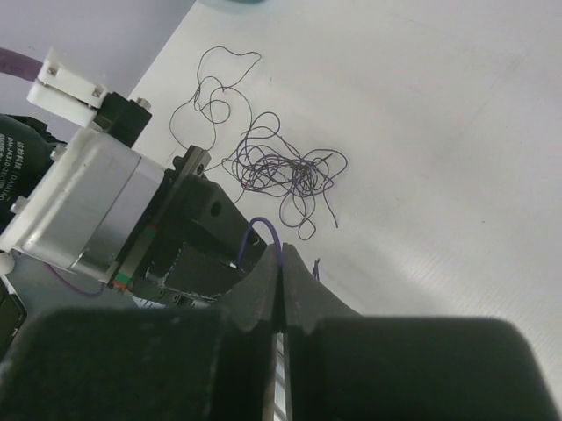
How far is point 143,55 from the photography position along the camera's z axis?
2.473ft

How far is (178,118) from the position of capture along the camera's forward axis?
2.090 feet

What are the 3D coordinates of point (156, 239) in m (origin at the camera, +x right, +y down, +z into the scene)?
(-0.060, 0.013, 0.158)

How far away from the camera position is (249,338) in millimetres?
42

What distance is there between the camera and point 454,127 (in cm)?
43.8

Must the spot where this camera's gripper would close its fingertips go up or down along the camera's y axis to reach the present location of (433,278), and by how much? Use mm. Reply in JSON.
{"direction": "down", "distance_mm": 64}

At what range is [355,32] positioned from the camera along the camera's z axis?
0.528m

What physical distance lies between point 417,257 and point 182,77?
536mm

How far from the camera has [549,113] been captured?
0.400 metres

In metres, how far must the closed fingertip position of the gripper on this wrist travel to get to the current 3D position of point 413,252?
0.318

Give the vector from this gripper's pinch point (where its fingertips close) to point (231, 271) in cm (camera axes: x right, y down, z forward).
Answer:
(-2.7, 1.5, 3.2)

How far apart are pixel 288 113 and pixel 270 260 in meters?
0.458

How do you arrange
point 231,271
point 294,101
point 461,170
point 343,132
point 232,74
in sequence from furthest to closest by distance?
point 232,74
point 294,101
point 343,132
point 461,170
point 231,271

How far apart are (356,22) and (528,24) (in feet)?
0.743

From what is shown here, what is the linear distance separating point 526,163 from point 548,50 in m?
0.144

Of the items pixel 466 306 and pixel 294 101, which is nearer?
pixel 466 306

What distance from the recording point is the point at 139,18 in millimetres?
706

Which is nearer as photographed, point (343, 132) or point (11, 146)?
point (11, 146)

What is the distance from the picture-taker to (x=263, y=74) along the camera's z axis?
22.89 inches

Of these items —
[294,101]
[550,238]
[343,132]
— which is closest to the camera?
[550,238]

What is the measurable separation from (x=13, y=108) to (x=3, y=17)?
0.511 feet

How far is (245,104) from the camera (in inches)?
22.91

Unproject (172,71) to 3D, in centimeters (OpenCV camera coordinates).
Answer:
(-22.4, -27.4, 67.5)

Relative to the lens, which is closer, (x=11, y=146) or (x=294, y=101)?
(x=11, y=146)

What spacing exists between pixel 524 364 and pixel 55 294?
80.5 centimetres

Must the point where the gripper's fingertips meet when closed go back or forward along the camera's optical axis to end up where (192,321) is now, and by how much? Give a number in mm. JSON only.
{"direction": "back", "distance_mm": 116}

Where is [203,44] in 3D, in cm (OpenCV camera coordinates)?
(-15.9, -31.9, 65.9)
